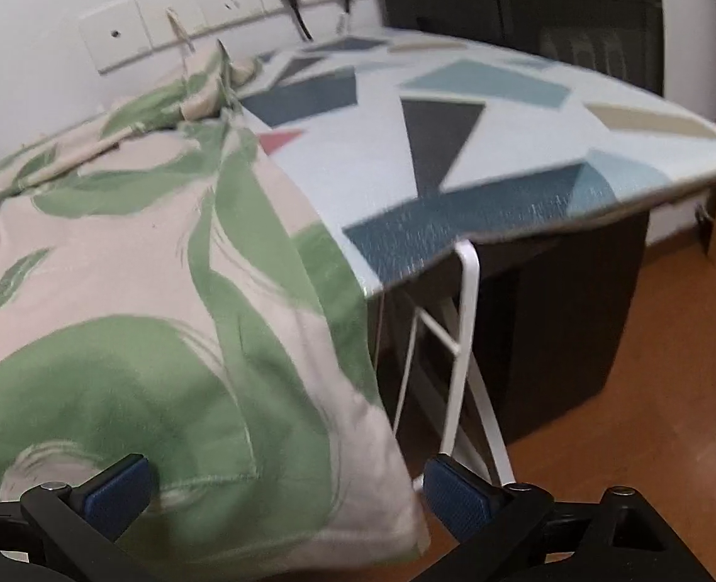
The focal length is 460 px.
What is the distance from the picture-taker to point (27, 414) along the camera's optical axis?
0.419 feet

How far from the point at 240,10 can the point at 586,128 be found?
58.9 cm

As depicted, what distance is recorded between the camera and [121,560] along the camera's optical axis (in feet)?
0.186

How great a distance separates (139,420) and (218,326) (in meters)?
0.039

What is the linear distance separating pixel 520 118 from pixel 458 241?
0.140 metres

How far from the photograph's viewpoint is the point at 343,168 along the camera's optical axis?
222mm

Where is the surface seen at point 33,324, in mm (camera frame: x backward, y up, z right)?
(-149, -10, -123)

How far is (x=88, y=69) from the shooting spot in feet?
1.860

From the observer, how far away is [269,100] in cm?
37.7

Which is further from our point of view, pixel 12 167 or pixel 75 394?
pixel 12 167

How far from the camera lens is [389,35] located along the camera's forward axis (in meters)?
0.573

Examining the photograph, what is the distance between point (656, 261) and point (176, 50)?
1.493 meters

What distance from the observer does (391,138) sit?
0.247 metres

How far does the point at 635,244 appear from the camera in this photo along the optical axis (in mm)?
740

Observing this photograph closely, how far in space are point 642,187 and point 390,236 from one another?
11.3 centimetres

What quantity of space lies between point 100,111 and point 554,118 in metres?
0.641

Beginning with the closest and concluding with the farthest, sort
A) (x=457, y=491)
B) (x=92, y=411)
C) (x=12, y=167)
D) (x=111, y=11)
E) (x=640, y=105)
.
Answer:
(x=457, y=491) → (x=92, y=411) → (x=640, y=105) → (x=12, y=167) → (x=111, y=11)

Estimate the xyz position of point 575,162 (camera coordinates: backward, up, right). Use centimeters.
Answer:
(-19.4, 6.0, 10.0)

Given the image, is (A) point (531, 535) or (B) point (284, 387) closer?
(A) point (531, 535)

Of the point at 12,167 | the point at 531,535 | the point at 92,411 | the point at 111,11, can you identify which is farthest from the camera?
the point at 111,11

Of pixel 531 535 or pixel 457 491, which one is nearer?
pixel 531 535

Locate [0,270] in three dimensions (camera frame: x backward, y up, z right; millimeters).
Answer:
(-196, 17, -185)

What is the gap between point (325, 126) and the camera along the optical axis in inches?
11.15
